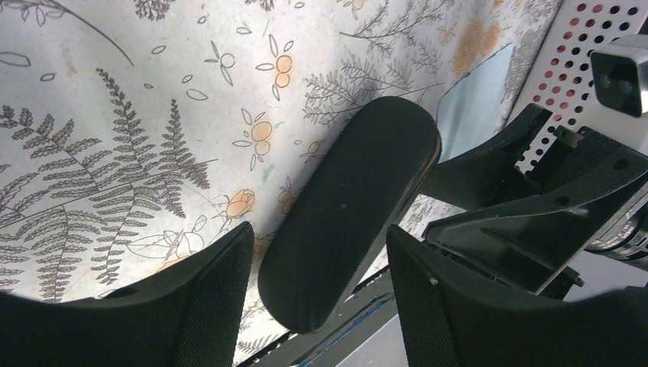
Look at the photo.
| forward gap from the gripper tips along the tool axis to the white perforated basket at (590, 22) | 0.296 metres. |
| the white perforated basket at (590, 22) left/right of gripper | Right. |
